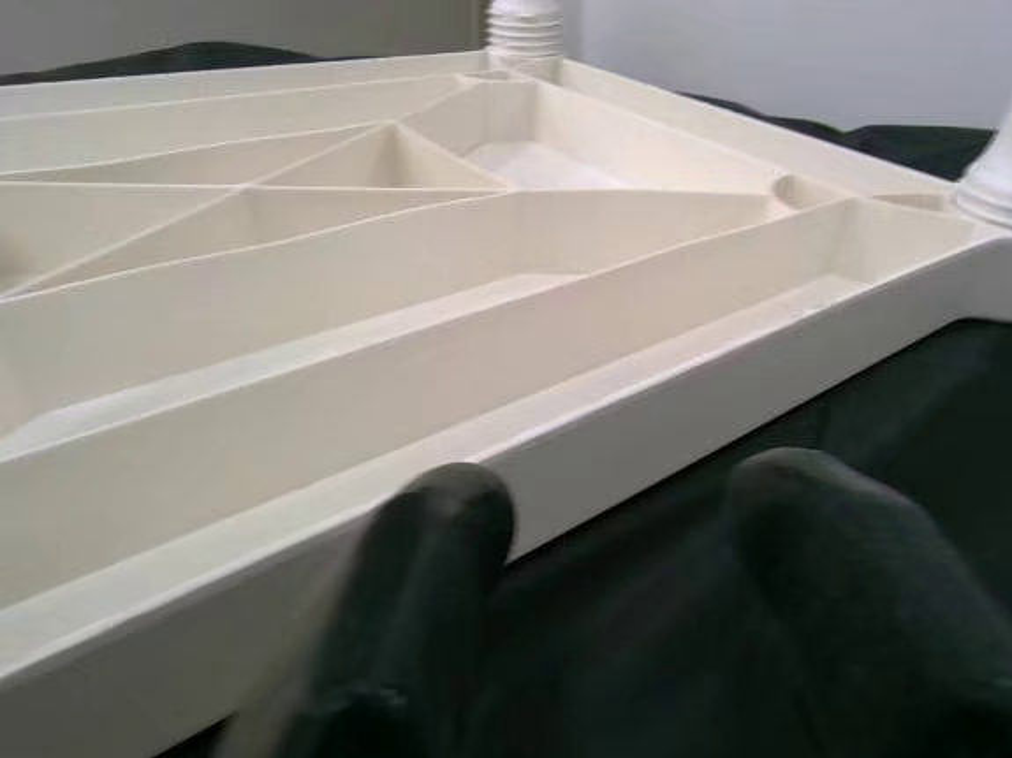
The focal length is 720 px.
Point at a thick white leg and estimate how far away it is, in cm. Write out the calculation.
Pixel: (525, 27)
Edges: (490, 29), (562, 29)
Size in pixels = 562 - 490 = 72 px
True size ≈ 3.9 cm
Depth = focal length * true size / size in pixels = 720 * 3.9 / 72 = 39.0 cm
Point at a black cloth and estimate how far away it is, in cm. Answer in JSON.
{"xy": [627, 660], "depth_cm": 12.5}
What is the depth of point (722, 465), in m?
0.174
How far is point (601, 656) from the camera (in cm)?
12.5
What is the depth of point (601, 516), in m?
0.160
